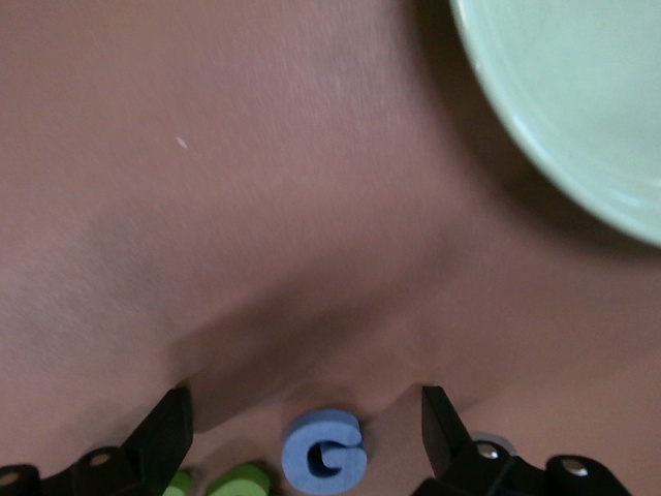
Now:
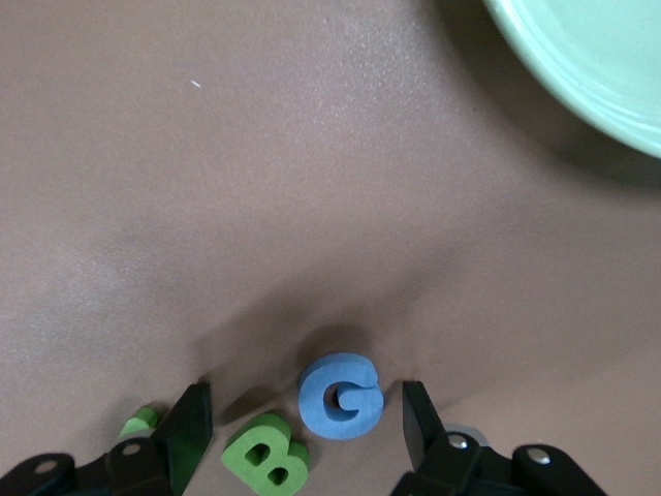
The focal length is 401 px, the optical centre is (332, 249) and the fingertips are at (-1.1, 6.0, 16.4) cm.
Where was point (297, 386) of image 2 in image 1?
[281, 441]
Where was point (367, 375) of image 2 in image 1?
[350, 434]
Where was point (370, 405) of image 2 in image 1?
[353, 463]
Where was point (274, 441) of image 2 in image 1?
[252, 494]
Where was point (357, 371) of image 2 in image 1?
[341, 430]
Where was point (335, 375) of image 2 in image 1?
[319, 434]
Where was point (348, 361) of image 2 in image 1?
[332, 419]
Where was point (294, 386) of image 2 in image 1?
[278, 440]
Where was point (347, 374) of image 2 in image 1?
[331, 433]
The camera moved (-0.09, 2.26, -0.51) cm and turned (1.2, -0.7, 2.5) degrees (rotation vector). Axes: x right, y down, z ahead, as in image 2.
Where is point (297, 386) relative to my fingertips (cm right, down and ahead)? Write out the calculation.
In image 1: (281, 441)
Lens distortion: small
With the camera's turn undone = (281, 441) rotated by (-1.2, 0.7, -2.5) degrees = (294, 453)
Shift in y = 453 − 386 = 67 px
Pixels from centre = 453 − 249 = 204 px
Depth = (focal length × move down − pixels from centre × move ahead) ÷ shift = (401 × 2.26 − 204 × (-0.51)) ÷ 67 = (906.26 − (-104.04)) ÷ 67 = 1010.3 ÷ 67 = 15.1 cm
Right of the camera = (x − centre x) × depth ÷ focal length = (297 − 332) × 15.1 ÷ 401 = -1.3 cm
Down from the camera = (y − centre y) × depth ÷ focal length = (386 − 249) × 15.1 ÷ 401 = 5.2 cm
Offset = (right, down, depth) − fingertips = (-1.3, 5.2, 15.1) − (-1.1, 6.0, 16.4) = (-0.2, -0.8, -1.3) cm
Between the fingers? yes
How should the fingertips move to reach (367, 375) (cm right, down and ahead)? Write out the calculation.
In image 1: (350, 434)
Lens distortion: small
With the camera's turn undone = (350, 434) rotated by (-1.2, 0.7, -2.5) degrees = (363, 443)
Shift in y = 443 − 375 = 68 px
Pixels from centre = 443 − 249 = 194 px
Depth = (focal length × move down − pixels from centre × move ahead) ÷ shift = (401 × 2.26 − 194 × (-0.51)) ÷ 68 = (906.26 − (-98.94)) ÷ 68 = 1005.2 ÷ 68 = 14.8 cm
Right of the camera = (x − centre x) × depth ÷ focal length = (367 − 332) × 14.8 ÷ 401 = 1.3 cm
Down from the camera = (y − centre y) × depth ÷ focal length = (375 − 249) × 14.8 ÷ 401 = 4.7 cm
Offset = (right, down, depth) − fingertips = (1.3, 4.7, 14.8) − (-1.1, 6.0, 16.4) = (2.4, -1.3, -1.6) cm
Between the fingers? maybe
